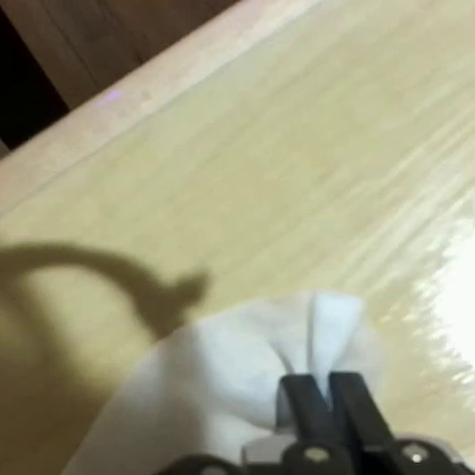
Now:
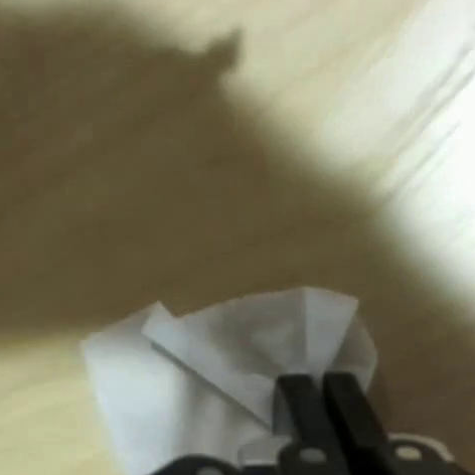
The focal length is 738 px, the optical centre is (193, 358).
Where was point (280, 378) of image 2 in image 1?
moved
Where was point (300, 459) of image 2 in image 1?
on the gripper
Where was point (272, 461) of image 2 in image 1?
on the gripper
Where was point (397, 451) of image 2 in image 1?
on the gripper
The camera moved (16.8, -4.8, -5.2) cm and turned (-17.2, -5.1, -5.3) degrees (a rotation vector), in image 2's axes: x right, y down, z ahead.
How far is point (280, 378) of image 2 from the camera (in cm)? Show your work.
Same point in image 1: it moved, so can't triangulate
Estimated depth ≈ 16.6 cm
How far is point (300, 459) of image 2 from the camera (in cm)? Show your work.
Same point in image 1: it moves with the camera, so can't triangulate
Estimated depth ≈ 12.8 cm
